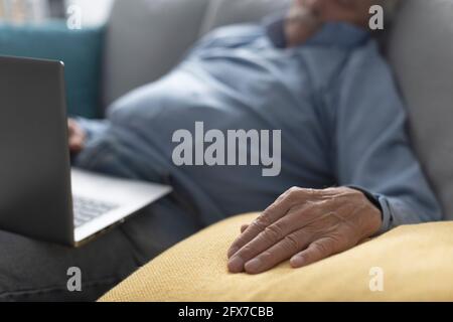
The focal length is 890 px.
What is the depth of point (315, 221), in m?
1.449
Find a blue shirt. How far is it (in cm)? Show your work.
Location: (271, 97)
Opposite edges: (81, 121), (404, 127)
Size in pixels = √((404 − 81)² + (127 − 121)²) = 323 px
True size ≈ 67.4 cm
Distance = focal length × true size / size in pixels = 890 × 67.4 / 323 = 185.7 cm
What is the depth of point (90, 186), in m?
1.788
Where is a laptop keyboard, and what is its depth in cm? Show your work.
Location: (90, 209)
Opposite edges: (73, 212), (117, 205)
Size in pixels = √((117 − 73)² + (212 − 205)²) = 45 px
True size ≈ 8.2 cm
Distance = focal length × true size / size in pixels = 890 × 8.2 / 45 = 162.2 cm
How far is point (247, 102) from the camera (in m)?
1.860
